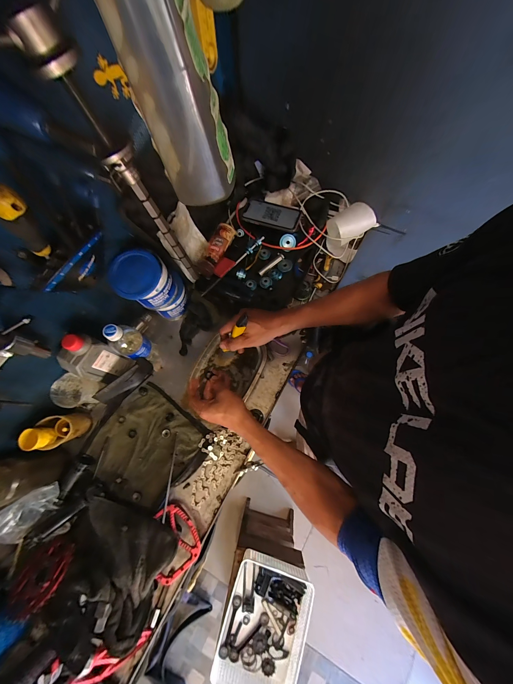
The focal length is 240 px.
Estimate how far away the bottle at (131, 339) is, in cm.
55.0
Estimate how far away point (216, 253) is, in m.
0.595
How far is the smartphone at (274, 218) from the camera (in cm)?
62.9
